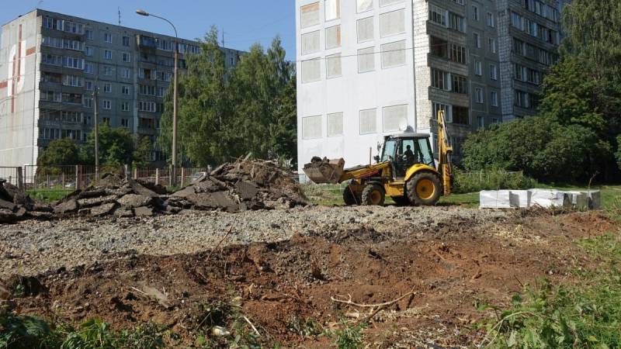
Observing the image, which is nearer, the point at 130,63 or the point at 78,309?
the point at 78,309

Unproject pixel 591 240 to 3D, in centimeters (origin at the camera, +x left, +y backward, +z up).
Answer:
(-548, -1109, -128)

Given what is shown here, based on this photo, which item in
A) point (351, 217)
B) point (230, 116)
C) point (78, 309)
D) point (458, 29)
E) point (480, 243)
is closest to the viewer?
point (78, 309)

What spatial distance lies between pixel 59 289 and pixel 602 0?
50.6 m

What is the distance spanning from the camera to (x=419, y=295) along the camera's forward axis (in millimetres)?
7273

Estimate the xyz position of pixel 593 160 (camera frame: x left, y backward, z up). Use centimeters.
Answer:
(-2222, -4456, 113)

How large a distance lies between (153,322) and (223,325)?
703 mm

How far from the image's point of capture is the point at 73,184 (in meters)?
28.6

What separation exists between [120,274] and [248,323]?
2071mm

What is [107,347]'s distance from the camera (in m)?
4.58

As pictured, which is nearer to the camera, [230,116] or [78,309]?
[78,309]

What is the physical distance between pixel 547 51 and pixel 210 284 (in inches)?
2272

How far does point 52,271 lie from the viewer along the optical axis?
726cm

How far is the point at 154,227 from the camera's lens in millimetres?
12195

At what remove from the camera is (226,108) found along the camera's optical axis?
54.3 metres

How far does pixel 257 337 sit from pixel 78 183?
84.3 ft

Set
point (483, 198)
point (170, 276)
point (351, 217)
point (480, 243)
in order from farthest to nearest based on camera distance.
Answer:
point (483, 198) → point (351, 217) → point (480, 243) → point (170, 276)

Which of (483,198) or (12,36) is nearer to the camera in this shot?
(483,198)

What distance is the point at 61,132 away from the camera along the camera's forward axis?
6562cm

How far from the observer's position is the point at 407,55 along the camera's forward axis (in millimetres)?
40406

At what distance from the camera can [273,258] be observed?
8.43 meters

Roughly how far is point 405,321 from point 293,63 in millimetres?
52134

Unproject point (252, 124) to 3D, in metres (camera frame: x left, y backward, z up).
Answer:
(5.49, -53.91, 4.76)
